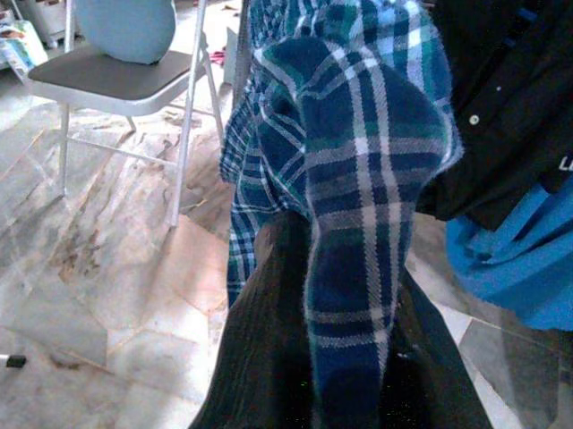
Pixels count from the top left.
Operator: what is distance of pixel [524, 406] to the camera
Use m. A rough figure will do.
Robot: It's 0.85 m away.
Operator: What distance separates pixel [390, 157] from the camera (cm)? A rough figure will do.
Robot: Approximately 6 cm.
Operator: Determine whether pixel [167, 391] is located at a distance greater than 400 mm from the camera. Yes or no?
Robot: yes
